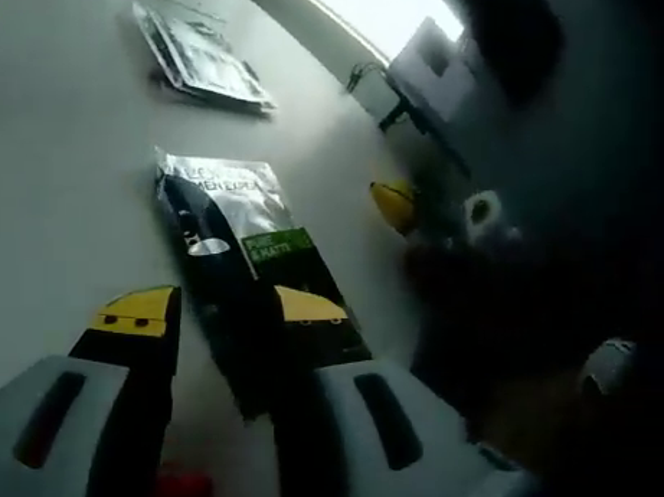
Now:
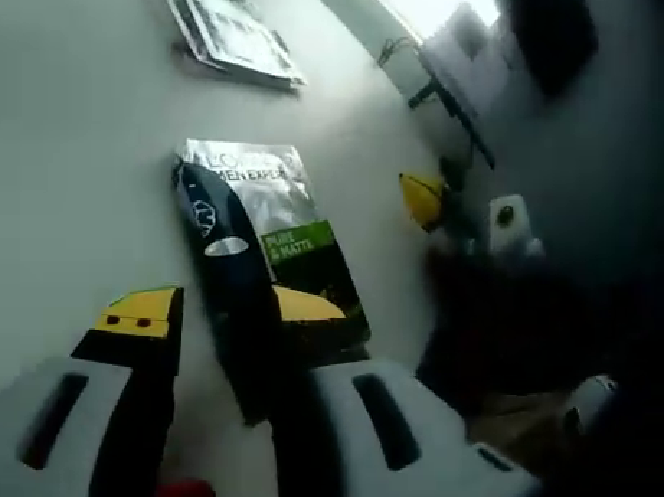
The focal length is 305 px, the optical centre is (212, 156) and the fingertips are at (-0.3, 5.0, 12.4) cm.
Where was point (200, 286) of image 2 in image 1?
[187, 285]
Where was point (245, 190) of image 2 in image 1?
[223, 199]
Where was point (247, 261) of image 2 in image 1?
[229, 261]
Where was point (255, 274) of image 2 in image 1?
[240, 273]
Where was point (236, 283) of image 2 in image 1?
[225, 282]
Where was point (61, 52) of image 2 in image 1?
[48, 79]
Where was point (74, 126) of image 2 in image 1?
[62, 143]
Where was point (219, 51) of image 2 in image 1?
[193, 79]
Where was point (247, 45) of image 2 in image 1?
[219, 74]
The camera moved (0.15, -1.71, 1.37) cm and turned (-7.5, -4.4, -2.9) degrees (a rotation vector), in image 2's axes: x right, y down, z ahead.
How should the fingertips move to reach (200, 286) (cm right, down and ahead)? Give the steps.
Match in image 1: (187, 285)
Lens distortion: small
With the camera's turn undone = (187, 285) rotated by (7.5, 4.4, 2.9) degrees = (206, 239)
Disparity in y = 239 - 286 = -47 px
Pixels from centre = 239 - 156 = 83 px
Depth = (focal length · move down - pixels from centre · move ahead) / disparity = (305 · (-1.71) - 83 · 1.37) / (-47) = (-521.55 - 113.71) / (-47) = -635.26 / (-47) = 13.5 cm
Right of the camera ≈ -0.6 cm
Down from the camera ≈ 6.1 cm
Offset = (right, down, depth) - fingertips = (-0.6, 6.1, 13.5) - (-0.3, 5.0, 12.4) = (-0.3, 1.1, 1.1) cm
Between the fingers? maybe
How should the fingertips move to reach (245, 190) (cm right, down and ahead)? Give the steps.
Match in image 1: (223, 199)
Lens distortion: small
With the camera's turn undone = (223, 199) rotated by (7.5, 4.4, 2.9) degrees = (245, 160)
Disparity in y = 160 - 190 = -30 px
Pixels from centre = 160 - 156 = 4 px
Depth = (focal length · move down - pixels from centre · move ahead) / disparity = (305 · (-1.71) - 4 · 1.37) / (-30) = (-521.55 - 5.48) / (-30) = -527.03 / (-30) = 17.6 cm
Right of the camera = (x - centre x) · depth / focal length = (245 - 212) · 17.6 / 305 = 1.9 cm
Down from the camera = (y - centre y) · depth / focal length = (190 - 156) · 17.6 / 305 = 2.0 cm
Offset = (right, down, depth) - fingertips = (1.9, 2.0, 17.6) - (-0.3, 5.0, 12.4) = (2.2, -3.0, 5.2) cm
Between the fingers? no
